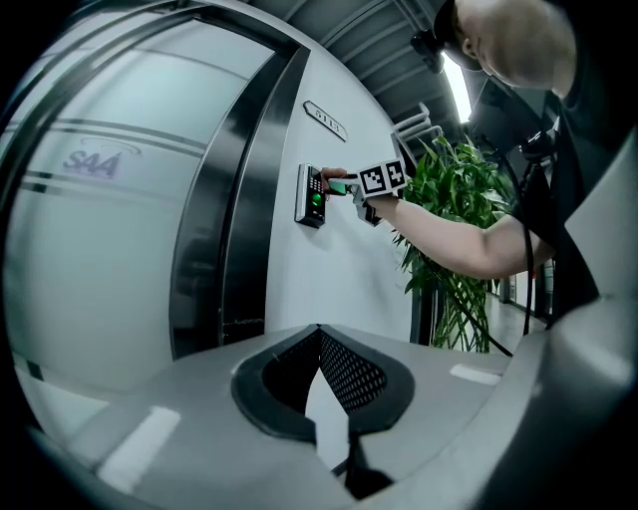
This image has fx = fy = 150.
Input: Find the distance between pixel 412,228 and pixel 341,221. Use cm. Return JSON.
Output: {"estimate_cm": 25.2}
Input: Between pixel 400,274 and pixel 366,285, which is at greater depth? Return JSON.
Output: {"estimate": "pixel 400,274"}
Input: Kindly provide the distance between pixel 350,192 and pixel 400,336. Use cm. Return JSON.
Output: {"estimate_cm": 88.0}
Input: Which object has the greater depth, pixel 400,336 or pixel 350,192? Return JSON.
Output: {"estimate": "pixel 400,336"}
